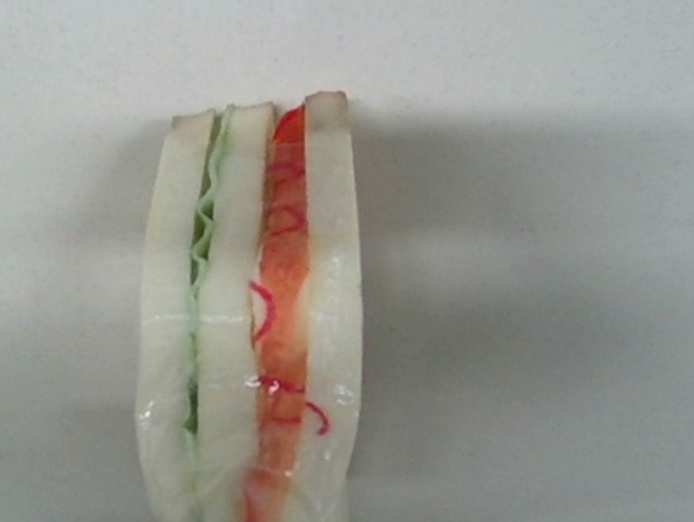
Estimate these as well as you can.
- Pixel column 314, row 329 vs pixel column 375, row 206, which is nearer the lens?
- Pixel column 314, row 329.
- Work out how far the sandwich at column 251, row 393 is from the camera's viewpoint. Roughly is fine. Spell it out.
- Thirteen centimetres.
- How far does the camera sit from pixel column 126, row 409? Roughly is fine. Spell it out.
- Twenty-two centimetres.
